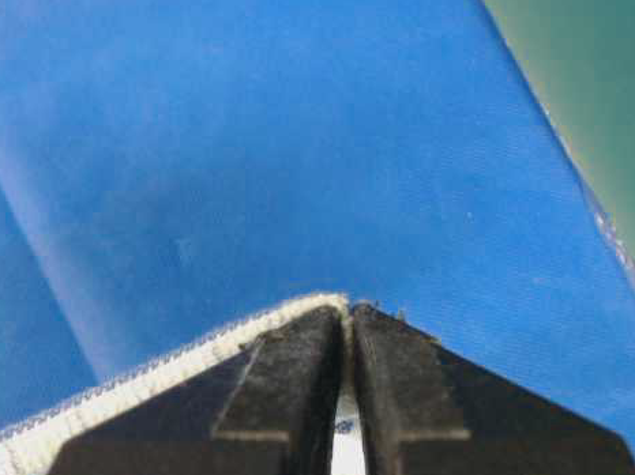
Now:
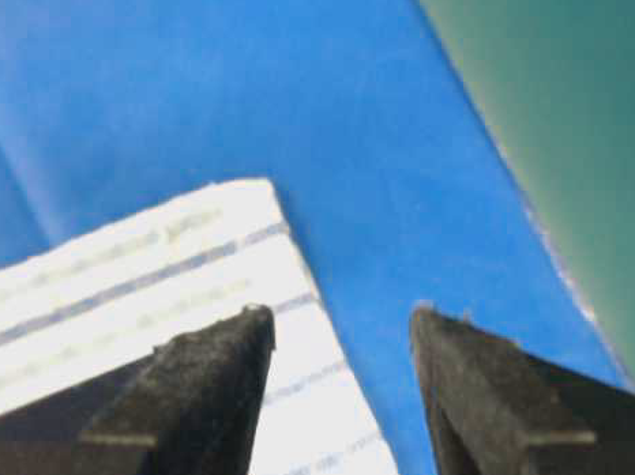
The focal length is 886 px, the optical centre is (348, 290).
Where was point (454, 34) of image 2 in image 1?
[506, 7]
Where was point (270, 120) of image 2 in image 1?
[296, 119]
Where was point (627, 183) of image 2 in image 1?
out of view
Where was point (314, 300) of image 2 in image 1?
hidden
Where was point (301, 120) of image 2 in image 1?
[333, 117]
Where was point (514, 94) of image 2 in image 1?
[578, 76]
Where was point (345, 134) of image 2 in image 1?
[383, 131]
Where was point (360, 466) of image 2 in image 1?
out of view
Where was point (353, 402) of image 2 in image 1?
hidden
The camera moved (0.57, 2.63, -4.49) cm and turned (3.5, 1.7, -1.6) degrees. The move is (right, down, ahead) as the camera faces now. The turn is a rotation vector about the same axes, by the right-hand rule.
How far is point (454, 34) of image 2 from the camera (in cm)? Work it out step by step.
Same point in image 1: (506, 7)
Lens distortion: small
With the camera's turn undone = (506, 7) rotated by (-3.5, -1.7, 1.6) degrees = (483, 71)
Parallax in y = 71 − 34 = 37 px
Pixels from centre = 71 − 290 = -219 px
Depth = (focal length × move down − pixels from centre × move ahead) ÷ parallax = (886 × 2.63 − (-219) × (-4.49)) ÷ 37 = (2330.18 − 983.31) ÷ 37 = 1346.87 ÷ 37 = 36.4 cm
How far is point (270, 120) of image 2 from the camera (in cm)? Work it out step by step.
Same point in image 1: (296, 119)
Lens distortion: small
With the camera's turn undone = (296, 119) rotated by (-3.5, -1.7, 1.6) degrees = (274, 173)
Parallax in y = 173 − 120 = 53 px
Pixels from centre = 173 − 290 = -117 px
Depth = (focal length × move down − pixels from centre × move ahead) ÷ parallax = (886 × 2.63 − (-117) × (-4.49)) ÷ 53 = (2330.18 − 525.33) ÷ 53 = 1804.85 ÷ 53 = 34.1 cm
